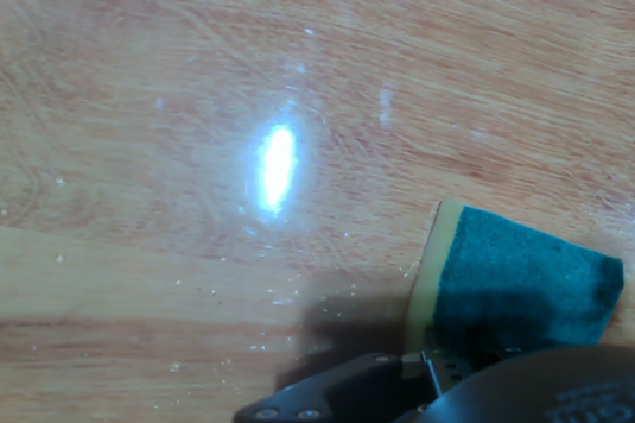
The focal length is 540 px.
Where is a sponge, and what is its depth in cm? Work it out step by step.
Position in the image: (514, 286)
Endpoints: (419, 272), (602, 333)
Size in pixels = sqrt((602 - 419)^2 + (333 - 272)^2) = 193 px
Physical size: about 8.1 cm
Distance = focal length * physical size / size in pixels = 540 * 8.1 / 193 = 22.7 cm
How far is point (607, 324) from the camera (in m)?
0.229
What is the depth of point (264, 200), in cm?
22.1
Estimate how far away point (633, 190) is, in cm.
24.1
